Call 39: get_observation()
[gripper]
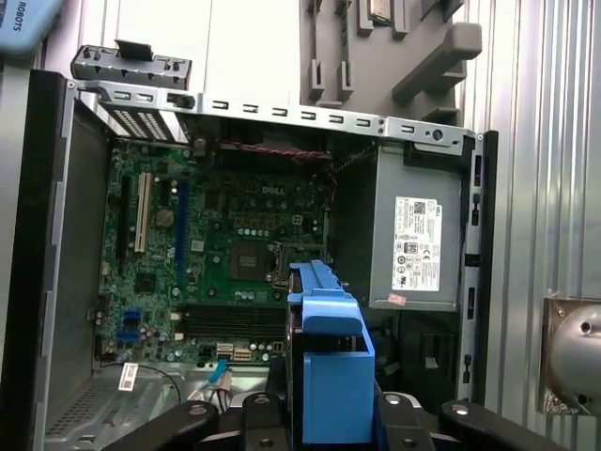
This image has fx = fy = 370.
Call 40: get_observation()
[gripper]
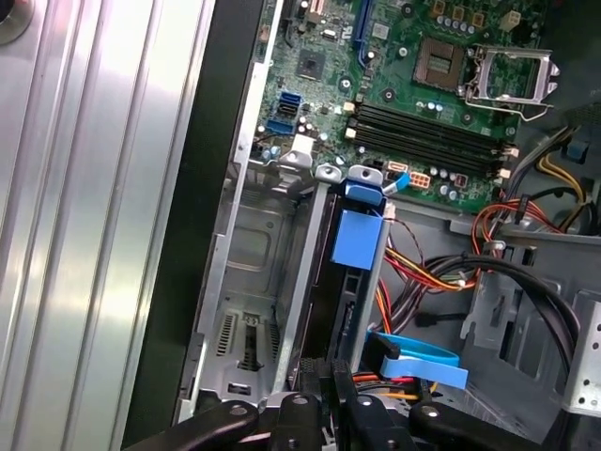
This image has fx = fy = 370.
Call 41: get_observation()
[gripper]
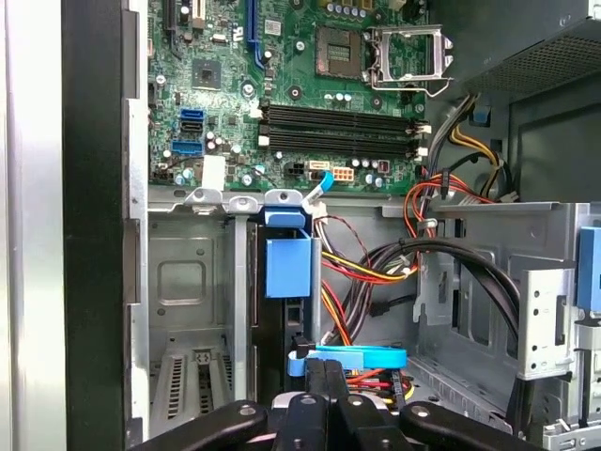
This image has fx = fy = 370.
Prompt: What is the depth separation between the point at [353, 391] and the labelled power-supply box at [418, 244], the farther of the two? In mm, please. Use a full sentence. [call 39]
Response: Measured from the camera, the labelled power-supply box at [418, 244] sits behind the point at [353, 391] by 203 mm.

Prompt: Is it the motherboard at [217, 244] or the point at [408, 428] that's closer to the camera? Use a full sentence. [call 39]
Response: Measured from the camera, the closer of the motherboard at [217, 244] and the point at [408, 428] is the point at [408, 428].

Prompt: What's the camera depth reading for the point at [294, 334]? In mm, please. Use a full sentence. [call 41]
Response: The distance between the camera and the point at [294, 334] comes out to 174 mm.

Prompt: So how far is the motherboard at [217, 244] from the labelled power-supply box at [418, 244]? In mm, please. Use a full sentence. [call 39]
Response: The Euclidean distance from the motherboard at [217, 244] to the labelled power-supply box at [418, 244] measures 222 mm.

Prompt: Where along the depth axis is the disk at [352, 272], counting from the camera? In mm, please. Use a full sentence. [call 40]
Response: The disk at [352, 272] appears at a camera distance of 186 mm.

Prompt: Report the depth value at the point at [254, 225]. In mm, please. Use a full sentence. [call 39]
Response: The camera is separated from the point at [254, 225] by 426 mm.

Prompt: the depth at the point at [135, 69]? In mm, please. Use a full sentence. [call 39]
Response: The point at [135, 69] is at a depth of 302 mm.

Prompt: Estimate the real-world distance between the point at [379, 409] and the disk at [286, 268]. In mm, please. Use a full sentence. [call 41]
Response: The distance separating the point at [379, 409] and the disk at [286, 268] is roughly 74 mm.

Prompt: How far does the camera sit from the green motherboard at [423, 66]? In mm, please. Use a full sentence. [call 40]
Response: The depth of the green motherboard at [423, 66] is 326 mm.

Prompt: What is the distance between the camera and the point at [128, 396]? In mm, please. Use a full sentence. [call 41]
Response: Measured from the camera, the point at [128, 396] is 138 mm away.

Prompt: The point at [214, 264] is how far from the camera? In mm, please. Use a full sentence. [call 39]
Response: The camera is separated from the point at [214, 264] by 421 mm.

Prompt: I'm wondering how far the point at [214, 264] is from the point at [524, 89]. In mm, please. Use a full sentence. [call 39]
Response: As the crow flies, the point at [524, 89] to the point at [214, 264] is 488 mm.

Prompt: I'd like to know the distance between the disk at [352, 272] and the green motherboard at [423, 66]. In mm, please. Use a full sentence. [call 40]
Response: Measured in 3D, the distance from the disk at [352, 272] to the green motherboard at [423, 66] is 232 mm.

